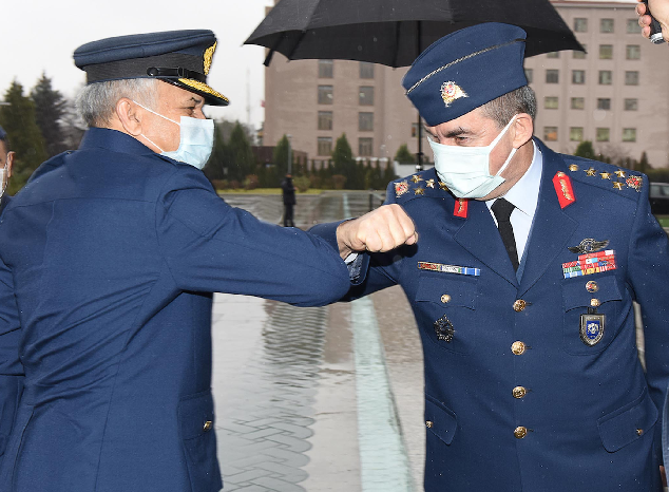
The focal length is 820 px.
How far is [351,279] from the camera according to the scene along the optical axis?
241cm

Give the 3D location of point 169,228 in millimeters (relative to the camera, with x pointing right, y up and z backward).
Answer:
(-360, 38, -1778)

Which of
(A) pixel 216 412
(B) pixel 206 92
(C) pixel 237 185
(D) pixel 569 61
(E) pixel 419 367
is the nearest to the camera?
(B) pixel 206 92

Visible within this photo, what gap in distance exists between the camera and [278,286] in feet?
6.05

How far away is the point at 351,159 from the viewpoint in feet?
244

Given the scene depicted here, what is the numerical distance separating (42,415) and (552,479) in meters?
1.35

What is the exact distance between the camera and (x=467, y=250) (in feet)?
7.77

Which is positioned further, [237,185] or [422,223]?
[237,185]

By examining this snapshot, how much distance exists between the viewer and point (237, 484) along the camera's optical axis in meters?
4.60

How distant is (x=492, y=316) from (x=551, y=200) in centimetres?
39

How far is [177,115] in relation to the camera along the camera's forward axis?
85.0 inches

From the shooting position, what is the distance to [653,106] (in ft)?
259

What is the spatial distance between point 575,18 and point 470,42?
82454 millimetres

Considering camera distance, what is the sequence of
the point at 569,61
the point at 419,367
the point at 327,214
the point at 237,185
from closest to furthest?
the point at 419,367 < the point at 327,214 < the point at 237,185 < the point at 569,61

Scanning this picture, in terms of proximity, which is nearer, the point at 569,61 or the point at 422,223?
the point at 422,223

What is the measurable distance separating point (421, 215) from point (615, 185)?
57 centimetres

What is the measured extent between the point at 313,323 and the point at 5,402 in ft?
24.0

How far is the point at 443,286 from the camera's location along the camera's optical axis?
2359mm

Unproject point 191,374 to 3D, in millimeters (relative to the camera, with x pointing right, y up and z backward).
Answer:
(-337, -302, -1925)

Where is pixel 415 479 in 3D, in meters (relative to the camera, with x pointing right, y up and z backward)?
(0.45, -1.31, -4.59)

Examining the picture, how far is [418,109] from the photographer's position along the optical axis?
243 centimetres

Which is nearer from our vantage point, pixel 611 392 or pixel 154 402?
pixel 154 402

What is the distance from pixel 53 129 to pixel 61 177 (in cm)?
6979
